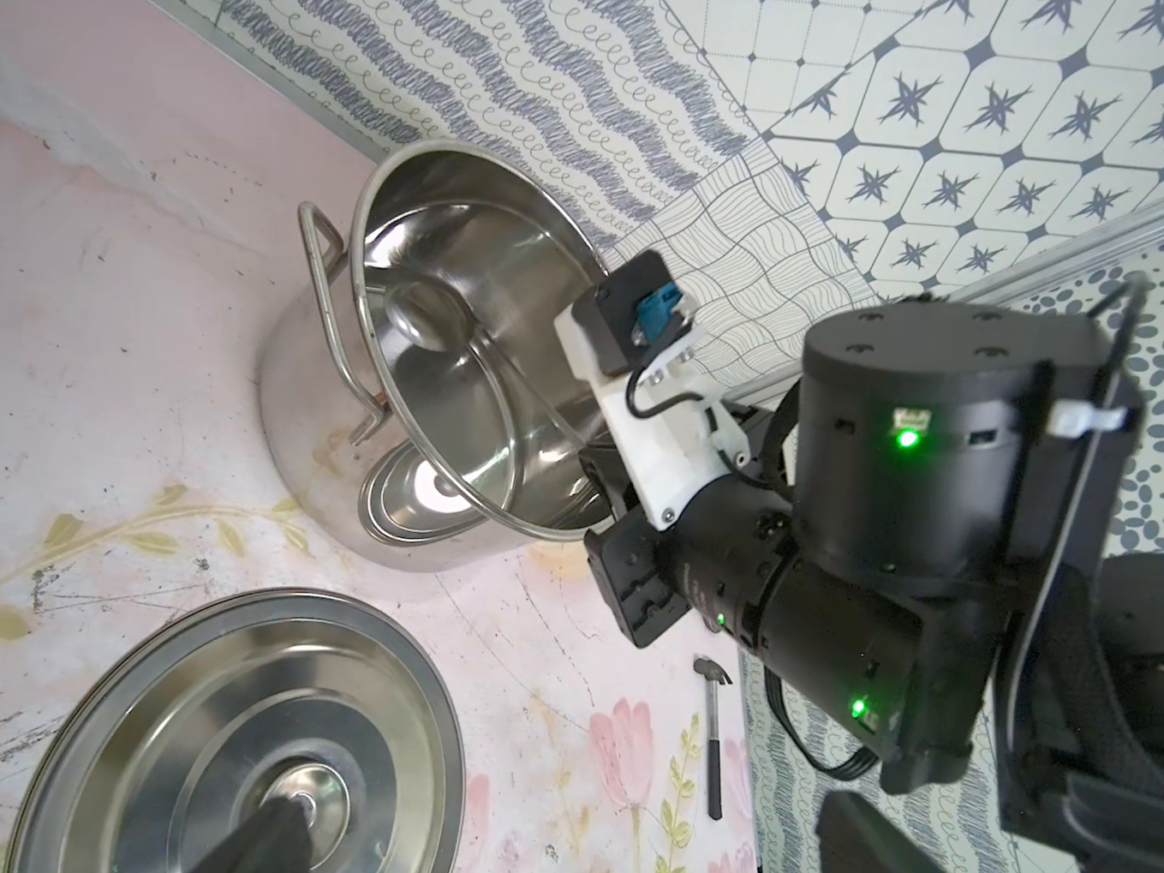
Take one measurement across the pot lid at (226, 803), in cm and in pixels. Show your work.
Actual span ≈ 26.1 cm
Edges: (28, 792), (461, 817)
Span in pixels = √((461 − 28)² + (817 − 792)²) = 434 px
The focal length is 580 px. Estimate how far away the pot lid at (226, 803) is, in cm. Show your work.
Depth = focal length × actual span ÷ span in pixels = 580 × 26.1 ÷ 434 = 34.9 cm
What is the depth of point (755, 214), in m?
0.657
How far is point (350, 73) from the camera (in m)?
0.517
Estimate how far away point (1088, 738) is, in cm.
13.9
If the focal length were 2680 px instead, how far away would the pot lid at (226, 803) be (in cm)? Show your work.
Depth = focal length × actual span ÷ span in pixels = 2680 × 26.1 ÷ 434 = 161.2 cm
